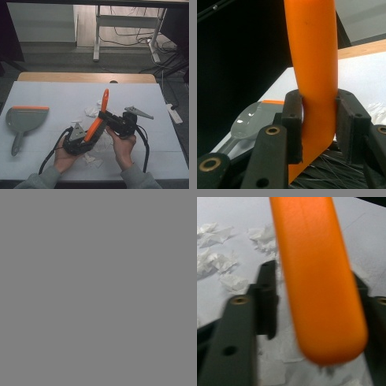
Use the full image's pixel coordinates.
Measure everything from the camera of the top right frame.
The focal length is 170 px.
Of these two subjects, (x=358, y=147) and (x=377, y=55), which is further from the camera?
(x=377, y=55)

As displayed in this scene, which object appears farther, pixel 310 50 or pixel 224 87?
pixel 224 87

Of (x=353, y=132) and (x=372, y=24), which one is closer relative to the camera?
(x=353, y=132)

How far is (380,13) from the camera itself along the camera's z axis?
148.5 centimetres

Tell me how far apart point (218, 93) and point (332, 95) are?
2.308ft

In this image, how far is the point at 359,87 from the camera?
1.106 ft

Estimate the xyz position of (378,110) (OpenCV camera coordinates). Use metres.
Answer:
(0.138, 0.026, 0.262)

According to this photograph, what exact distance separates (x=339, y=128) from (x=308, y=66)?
1.49 inches

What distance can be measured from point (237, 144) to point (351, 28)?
1.747 m

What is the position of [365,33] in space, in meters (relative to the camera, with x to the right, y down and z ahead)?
(0.767, -0.629, 1.707)

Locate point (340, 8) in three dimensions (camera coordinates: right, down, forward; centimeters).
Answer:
(49.6, -86.7, 168.1)

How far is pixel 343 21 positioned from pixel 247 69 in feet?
4.587

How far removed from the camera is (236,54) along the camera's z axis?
0.762m

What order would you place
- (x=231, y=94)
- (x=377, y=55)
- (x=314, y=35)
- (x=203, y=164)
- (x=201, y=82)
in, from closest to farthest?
(x=203, y=164) < (x=314, y=35) < (x=377, y=55) < (x=201, y=82) < (x=231, y=94)

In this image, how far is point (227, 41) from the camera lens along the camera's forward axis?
738mm

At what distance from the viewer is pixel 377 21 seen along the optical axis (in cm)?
155.3

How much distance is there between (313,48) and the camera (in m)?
0.083

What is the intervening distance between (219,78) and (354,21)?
4.964 feet

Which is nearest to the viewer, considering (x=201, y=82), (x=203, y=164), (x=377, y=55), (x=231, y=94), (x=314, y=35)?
(x=203, y=164)

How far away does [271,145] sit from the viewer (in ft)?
0.206

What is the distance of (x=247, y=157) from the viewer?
0.071 meters

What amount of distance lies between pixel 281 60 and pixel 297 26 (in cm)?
83.0

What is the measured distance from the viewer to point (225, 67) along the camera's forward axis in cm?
73.5
